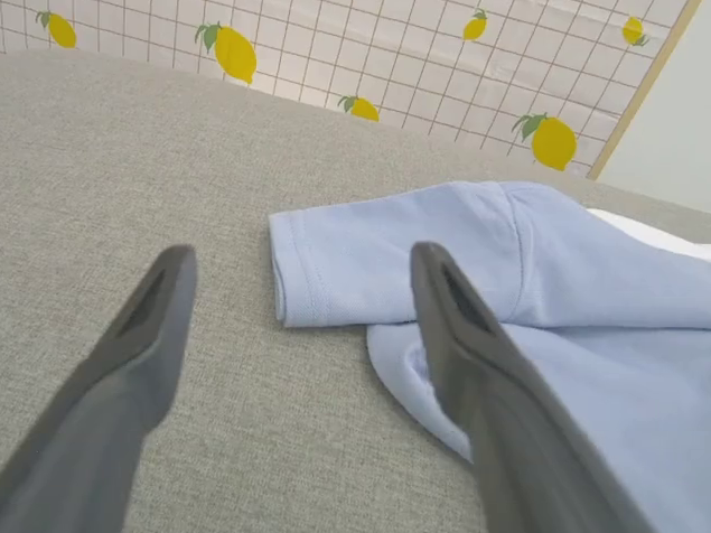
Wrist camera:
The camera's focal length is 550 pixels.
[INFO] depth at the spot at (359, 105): 0.970 m
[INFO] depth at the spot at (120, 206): 0.285 m
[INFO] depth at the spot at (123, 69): 0.437 m
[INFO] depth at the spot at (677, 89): 0.990 m
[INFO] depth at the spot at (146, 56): 0.945 m
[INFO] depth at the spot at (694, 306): 0.302 m
